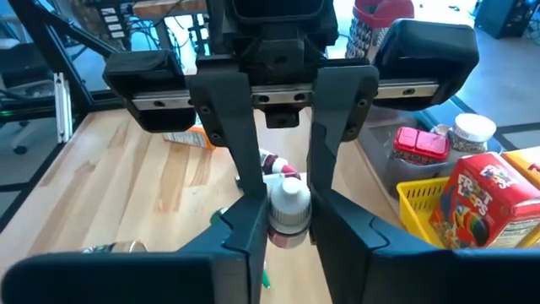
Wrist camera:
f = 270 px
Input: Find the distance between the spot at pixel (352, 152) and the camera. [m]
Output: Looks like 0.485 meters.
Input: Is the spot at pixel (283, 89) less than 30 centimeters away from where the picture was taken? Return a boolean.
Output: True
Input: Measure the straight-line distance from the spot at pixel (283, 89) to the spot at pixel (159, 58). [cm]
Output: Somewhere around 6.5 centimeters.
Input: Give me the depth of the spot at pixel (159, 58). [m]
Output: Roughly 0.136 meters from the viewpoint.
